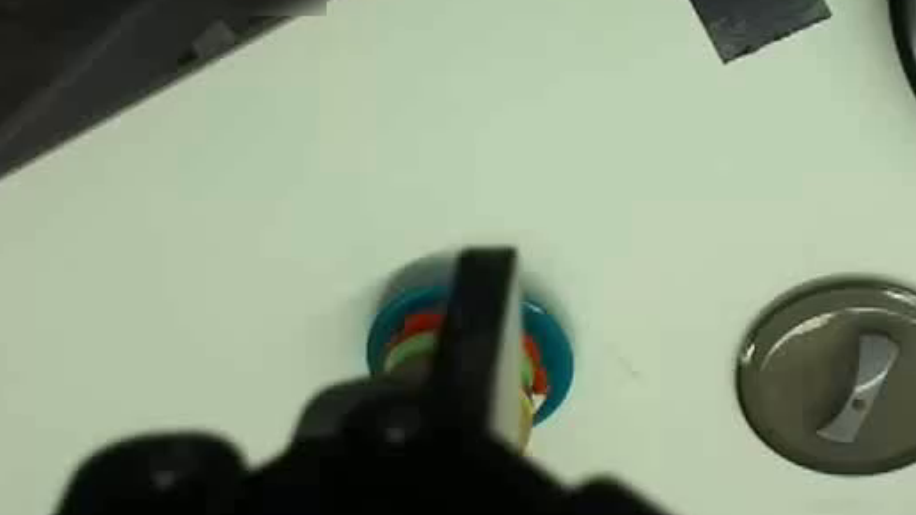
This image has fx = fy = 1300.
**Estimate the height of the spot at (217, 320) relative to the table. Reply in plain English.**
Its height is 0.0 cm.

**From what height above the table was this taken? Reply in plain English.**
The camera is at 51.7 cm.

